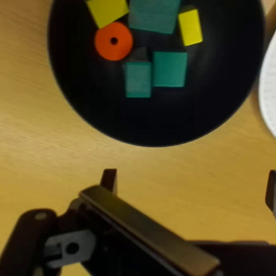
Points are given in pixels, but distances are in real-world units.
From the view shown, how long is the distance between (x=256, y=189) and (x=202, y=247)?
13.05 inches

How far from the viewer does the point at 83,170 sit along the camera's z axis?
0.372 metres

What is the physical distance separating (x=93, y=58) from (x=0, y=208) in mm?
275

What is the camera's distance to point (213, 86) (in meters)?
0.286

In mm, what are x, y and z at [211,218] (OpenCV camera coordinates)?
(111, 121, 420)

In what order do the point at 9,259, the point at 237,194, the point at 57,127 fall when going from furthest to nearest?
the point at 237,194 → the point at 57,127 → the point at 9,259

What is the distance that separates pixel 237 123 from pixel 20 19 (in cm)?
25.7

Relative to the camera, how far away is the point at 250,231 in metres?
0.438

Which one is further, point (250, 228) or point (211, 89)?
point (250, 228)

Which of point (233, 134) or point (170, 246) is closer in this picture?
point (170, 246)

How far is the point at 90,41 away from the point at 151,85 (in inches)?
2.85

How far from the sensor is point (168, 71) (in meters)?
0.270

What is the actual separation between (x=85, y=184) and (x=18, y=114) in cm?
12.8

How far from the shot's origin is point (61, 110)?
1.060 ft

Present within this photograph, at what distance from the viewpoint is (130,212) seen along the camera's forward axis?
10.2cm

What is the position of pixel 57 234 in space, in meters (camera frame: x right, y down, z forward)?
(-0.030, 0.036, 0.106)

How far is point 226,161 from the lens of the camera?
1.186 feet

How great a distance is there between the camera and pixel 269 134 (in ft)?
1.114

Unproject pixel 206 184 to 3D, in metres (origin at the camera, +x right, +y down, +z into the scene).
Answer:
(0.094, 0.064, 0.384)

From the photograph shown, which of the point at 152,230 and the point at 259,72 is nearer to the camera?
the point at 152,230

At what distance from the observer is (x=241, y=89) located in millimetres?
253

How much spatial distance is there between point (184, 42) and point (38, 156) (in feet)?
0.751

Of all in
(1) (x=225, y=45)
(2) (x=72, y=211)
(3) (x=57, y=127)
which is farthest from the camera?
(3) (x=57, y=127)
